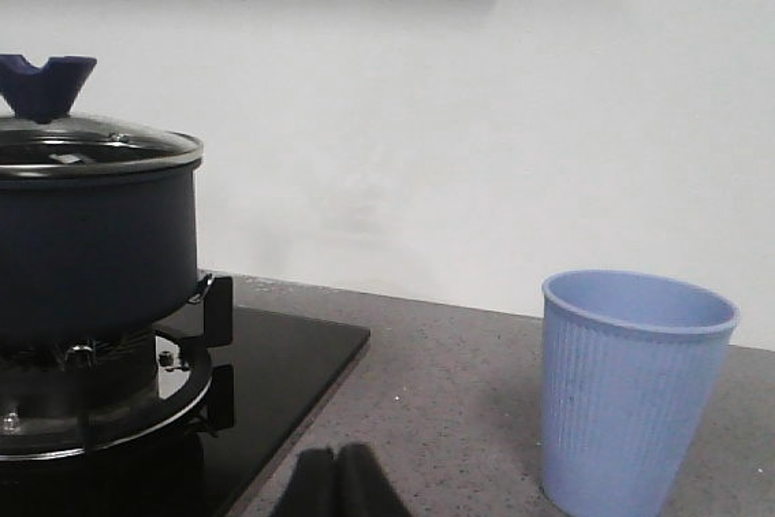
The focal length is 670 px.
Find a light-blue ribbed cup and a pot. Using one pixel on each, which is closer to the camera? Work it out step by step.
Light-blue ribbed cup: pixel (636, 342), depth: about 27.7 cm
Pot: pixel (47, 219), depth: about 30.6 cm
Compare the depths: 27.7 < 30.6
Answer: light-blue ribbed cup
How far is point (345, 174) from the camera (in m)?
0.601
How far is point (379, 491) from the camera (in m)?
0.095
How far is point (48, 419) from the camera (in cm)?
36.0
